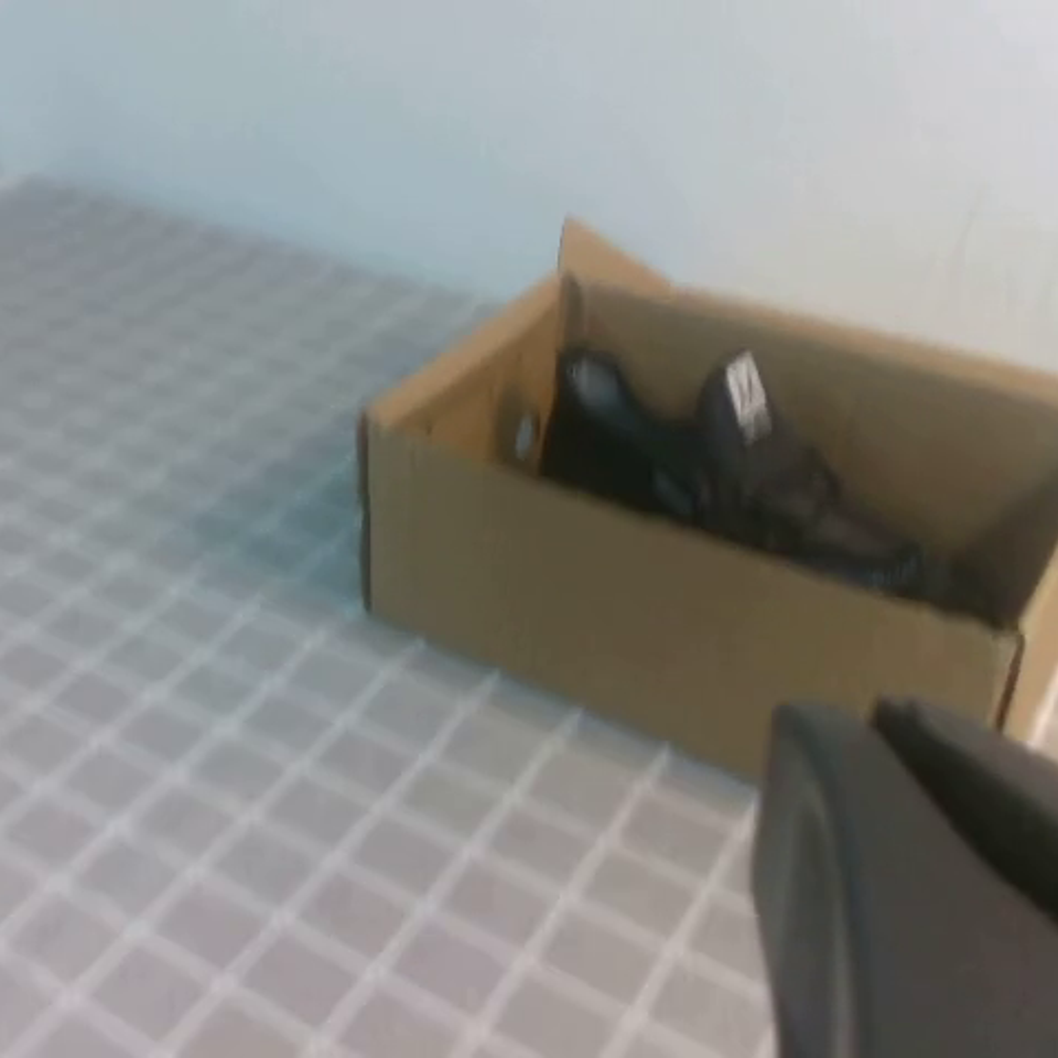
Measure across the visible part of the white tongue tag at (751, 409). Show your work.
Physical span ~ 4.5 cm
Edge pixels: (737, 358), (760, 439)
Span in the image = sqrt((760 - 737)**2 + (439 - 358)**2) = 84 px
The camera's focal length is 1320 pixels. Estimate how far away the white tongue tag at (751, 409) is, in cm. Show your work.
Depth = focal length * physical span / span in the image = 1320 * 4.5 / 84 = 70.7 cm
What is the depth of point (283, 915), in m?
0.571
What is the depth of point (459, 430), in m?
0.744
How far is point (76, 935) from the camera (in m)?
0.564
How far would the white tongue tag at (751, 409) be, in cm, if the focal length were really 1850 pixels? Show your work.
Depth = focal length * physical span / span in the image = 1850 * 4.5 / 84 = 99.1 cm
